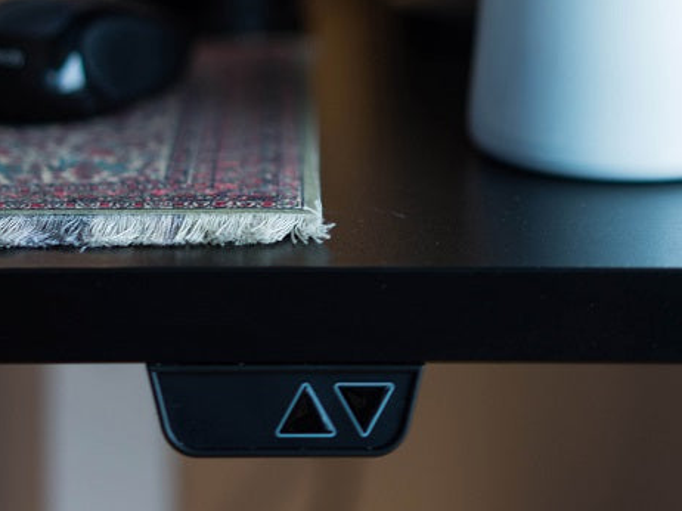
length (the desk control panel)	8 cm.
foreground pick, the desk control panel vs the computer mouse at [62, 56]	The desk control panel.
